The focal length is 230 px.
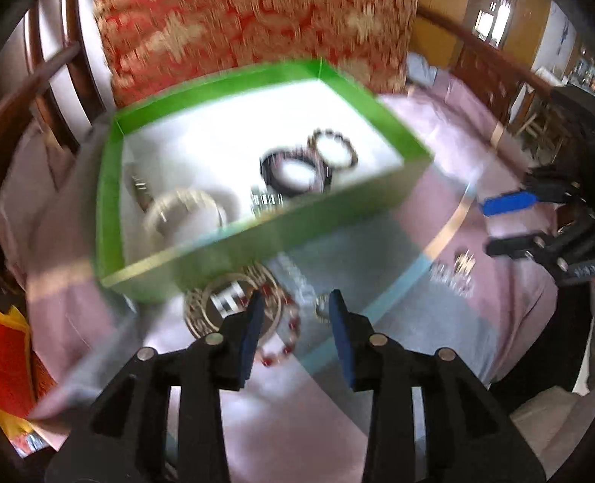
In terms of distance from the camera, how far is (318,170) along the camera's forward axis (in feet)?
0.719

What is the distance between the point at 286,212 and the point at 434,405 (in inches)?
4.79

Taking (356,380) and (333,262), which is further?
(333,262)

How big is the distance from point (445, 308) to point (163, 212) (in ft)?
0.844

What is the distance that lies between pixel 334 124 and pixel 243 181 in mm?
143

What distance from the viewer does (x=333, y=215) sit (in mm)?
175

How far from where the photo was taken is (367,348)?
7.5 cm

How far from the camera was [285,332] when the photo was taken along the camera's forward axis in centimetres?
16.6

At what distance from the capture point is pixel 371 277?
0.190 meters

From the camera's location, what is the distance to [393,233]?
0.693 ft

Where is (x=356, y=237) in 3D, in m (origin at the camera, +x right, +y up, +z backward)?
(0.053, 0.003, -0.207)

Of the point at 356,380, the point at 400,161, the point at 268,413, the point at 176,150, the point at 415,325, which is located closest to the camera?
the point at 356,380

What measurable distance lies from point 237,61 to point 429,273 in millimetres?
298

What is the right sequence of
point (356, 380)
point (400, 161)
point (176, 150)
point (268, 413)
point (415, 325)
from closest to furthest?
point (356, 380) → point (268, 413) → point (415, 325) → point (400, 161) → point (176, 150)

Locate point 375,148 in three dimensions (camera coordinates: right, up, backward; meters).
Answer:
(0.089, 0.105, -0.239)

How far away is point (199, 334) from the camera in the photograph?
0.517ft

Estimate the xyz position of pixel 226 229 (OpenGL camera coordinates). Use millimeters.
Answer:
(-39, 6, -123)

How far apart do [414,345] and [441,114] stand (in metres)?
0.388

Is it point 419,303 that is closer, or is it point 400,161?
point 419,303

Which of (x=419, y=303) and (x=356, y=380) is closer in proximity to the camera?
(x=356, y=380)

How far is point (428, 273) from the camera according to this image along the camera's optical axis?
0.634 ft

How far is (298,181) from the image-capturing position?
9.02 inches

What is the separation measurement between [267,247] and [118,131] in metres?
0.218
